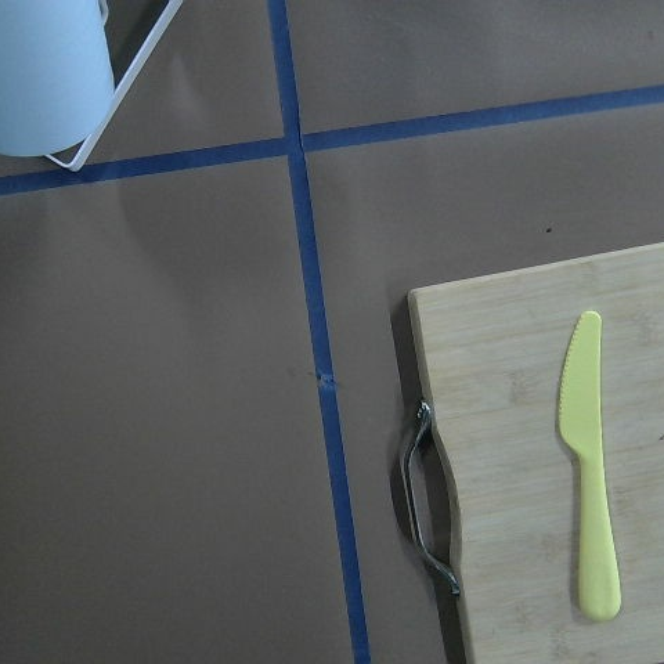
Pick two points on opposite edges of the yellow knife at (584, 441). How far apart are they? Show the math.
Real size: about 17.0 cm
Edge pixels: (576, 325), (597, 620)
Apparent size = sqrt((597 - 576)^2 + (620 - 325)^2) = 296 px
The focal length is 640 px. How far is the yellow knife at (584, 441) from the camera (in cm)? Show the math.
Distance = focal length * real size / apparent size = 640 * 17.0 / 296 = 36.8 cm
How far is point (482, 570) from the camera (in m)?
0.37
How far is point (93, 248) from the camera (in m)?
0.36
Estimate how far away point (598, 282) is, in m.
0.35
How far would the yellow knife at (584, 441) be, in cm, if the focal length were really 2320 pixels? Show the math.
Distance = focal length * real size / apparent size = 2320 * 17.0 / 296 = 133.2 cm
